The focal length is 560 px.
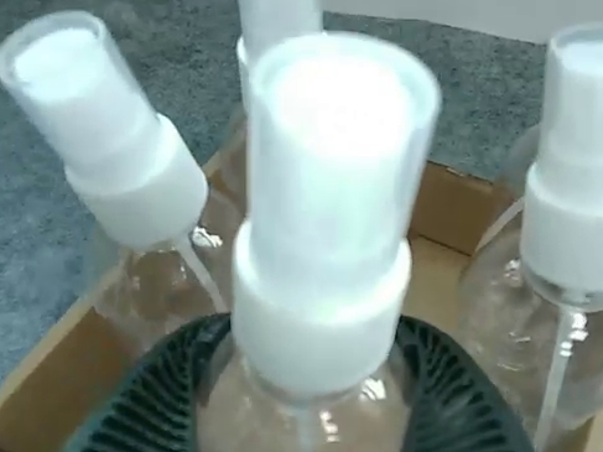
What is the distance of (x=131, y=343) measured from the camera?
0.440ft

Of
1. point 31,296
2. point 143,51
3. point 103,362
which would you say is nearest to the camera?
point 103,362

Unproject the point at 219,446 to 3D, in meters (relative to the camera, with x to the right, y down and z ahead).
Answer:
(-0.013, 0.036, 0.092)

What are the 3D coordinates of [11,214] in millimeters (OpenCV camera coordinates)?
(-128, -5, 257)

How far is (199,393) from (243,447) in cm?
1.2

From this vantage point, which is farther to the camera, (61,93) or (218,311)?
(218,311)

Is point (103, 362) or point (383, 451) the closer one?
point (383, 451)

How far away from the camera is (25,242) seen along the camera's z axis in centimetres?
24.7

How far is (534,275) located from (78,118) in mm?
86

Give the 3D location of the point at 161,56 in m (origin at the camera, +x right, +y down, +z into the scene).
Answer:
(-0.079, -0.096, 0.321)

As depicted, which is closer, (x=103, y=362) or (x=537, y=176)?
(x=537, y=176)

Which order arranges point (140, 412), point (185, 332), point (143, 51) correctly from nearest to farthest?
point (140, 412) → point (185, 332) → point (143, 51)

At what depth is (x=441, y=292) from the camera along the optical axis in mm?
218

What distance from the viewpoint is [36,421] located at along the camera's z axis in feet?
0.57

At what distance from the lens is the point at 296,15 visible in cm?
11.5

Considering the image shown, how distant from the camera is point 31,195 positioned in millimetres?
263

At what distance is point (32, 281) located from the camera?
0.23m

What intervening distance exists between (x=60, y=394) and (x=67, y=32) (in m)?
0.13

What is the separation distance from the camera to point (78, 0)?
1.172 ft

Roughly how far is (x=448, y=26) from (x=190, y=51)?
15.0 cm

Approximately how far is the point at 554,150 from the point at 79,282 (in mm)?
196

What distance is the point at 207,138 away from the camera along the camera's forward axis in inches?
11.00
